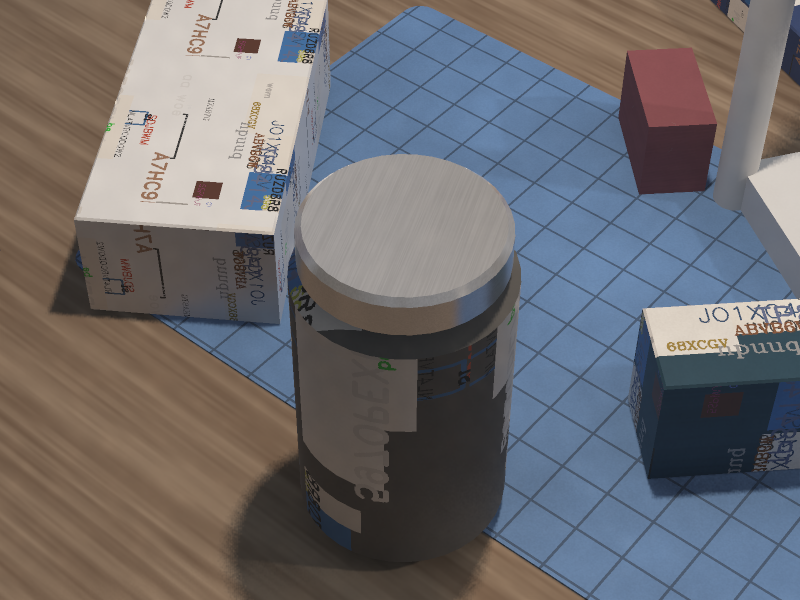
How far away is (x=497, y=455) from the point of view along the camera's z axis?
1.676 feet

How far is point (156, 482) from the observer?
55.3 cm

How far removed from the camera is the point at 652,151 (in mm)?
637

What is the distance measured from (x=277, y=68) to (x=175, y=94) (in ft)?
0.14

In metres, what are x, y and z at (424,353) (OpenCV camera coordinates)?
(0.007, 0.015, 0.453)

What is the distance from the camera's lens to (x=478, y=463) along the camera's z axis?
19.71 inches

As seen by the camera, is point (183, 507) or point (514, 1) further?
point (514, 1)

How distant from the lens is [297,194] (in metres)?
0.62

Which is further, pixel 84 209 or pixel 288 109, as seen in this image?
pixel 288 109

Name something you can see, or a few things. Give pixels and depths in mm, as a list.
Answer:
- block (666, 121): 630 mm
- jar (403, 354): 453 mm

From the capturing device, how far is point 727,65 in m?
0.71

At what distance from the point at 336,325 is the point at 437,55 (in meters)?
0.28

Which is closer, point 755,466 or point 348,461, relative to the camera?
point 348,461

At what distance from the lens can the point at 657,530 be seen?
0.54 m

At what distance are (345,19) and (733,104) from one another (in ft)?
0.65

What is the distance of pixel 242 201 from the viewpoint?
22.83 inches

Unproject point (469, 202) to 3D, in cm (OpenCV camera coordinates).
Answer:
(2.0, -2.8, 46.8)

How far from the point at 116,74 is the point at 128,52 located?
16 millimetres
